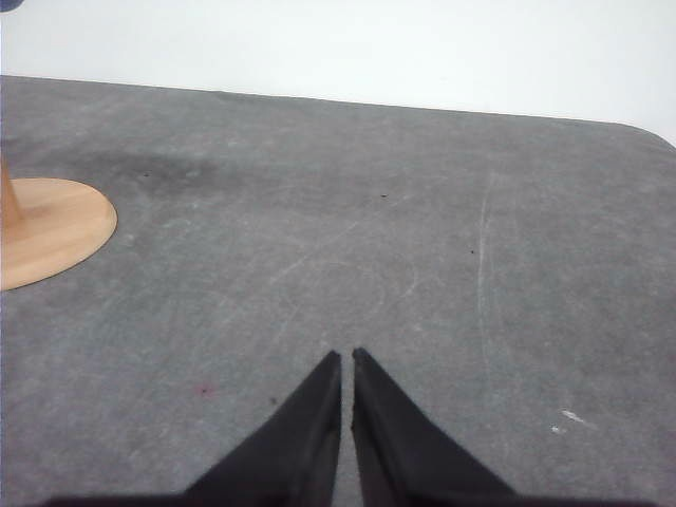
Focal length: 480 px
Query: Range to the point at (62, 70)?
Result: 698 millimetres.
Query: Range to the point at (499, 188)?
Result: 484 millimetres.
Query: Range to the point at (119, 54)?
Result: 680 millimetres.
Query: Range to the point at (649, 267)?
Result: 379 millimetres.
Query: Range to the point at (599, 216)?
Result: 448 millimetres.
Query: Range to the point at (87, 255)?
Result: 342 millimetres.
